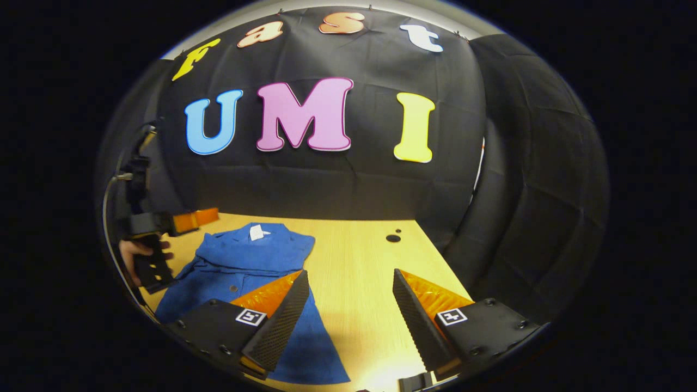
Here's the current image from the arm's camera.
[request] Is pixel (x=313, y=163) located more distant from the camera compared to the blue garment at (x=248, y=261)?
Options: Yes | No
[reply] Yes
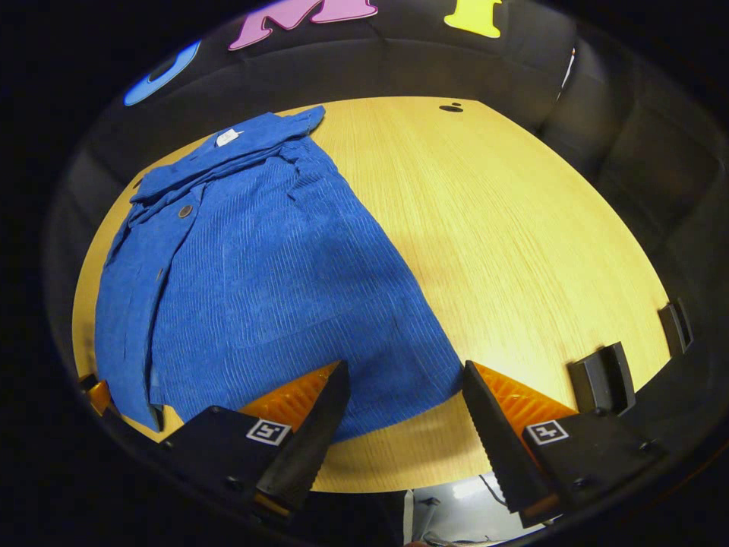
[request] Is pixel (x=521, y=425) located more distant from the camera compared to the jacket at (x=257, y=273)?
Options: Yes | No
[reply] No
